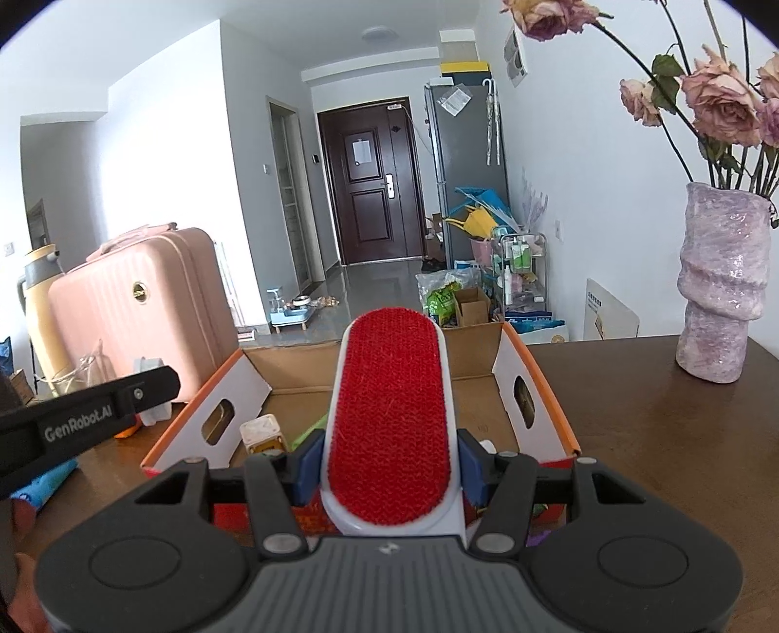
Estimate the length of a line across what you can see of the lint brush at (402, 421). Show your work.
True size ≈ 4.8 cm
Endpoints: (327, 421), (455, 421)
Size in the image = 455 − 327 = 128 px
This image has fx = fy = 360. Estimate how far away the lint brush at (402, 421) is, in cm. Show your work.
Depth = focal length × true size ÷ size in the image = 360 × 4.8 ÷ 128 = 13.5 cm
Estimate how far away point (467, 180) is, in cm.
259.8
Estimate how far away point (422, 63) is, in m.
3.33
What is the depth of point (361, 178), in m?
4.24
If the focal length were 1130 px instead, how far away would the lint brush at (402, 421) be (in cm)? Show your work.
Depth = focal length × true size ÷ size in the image = 1130 × 4.8 ÷ 128 = 42.4 cm
